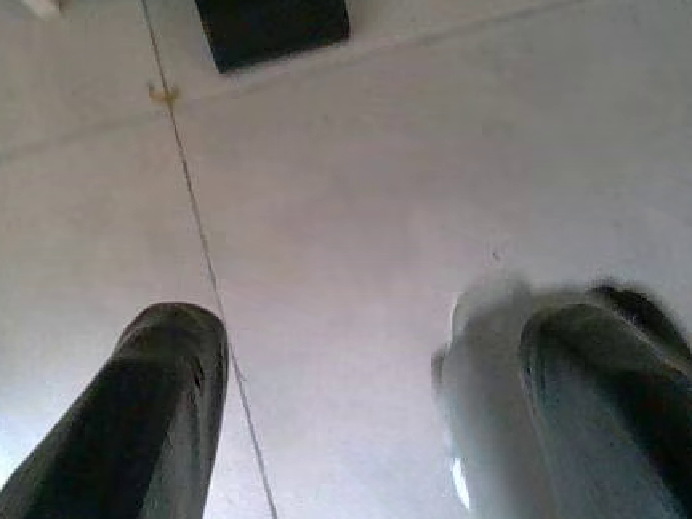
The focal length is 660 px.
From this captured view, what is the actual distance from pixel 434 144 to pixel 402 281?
115 millimetres

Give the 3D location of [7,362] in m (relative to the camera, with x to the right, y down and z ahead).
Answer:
(-0.279, 0.085, 0.525)

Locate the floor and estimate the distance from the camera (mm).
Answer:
(457, 159), 540 mm

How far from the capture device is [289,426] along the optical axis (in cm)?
51.8

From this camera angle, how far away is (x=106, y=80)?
1.799 feet

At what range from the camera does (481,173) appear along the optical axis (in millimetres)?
539

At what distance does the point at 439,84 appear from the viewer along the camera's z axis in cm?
54.7

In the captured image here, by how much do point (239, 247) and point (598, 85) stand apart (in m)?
0.324

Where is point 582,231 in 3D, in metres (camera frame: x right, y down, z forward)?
(0.191, -0.022, 0.534)

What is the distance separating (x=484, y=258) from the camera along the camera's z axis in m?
0.530

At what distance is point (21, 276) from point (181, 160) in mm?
163

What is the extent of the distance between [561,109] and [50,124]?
423 mm

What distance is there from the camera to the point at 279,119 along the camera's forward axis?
1.786 feet

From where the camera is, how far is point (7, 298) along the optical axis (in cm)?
53.0

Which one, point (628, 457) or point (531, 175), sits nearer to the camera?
point (628, 457)

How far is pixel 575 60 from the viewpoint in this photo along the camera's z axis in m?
0.551

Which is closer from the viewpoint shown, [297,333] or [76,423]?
[76,423]
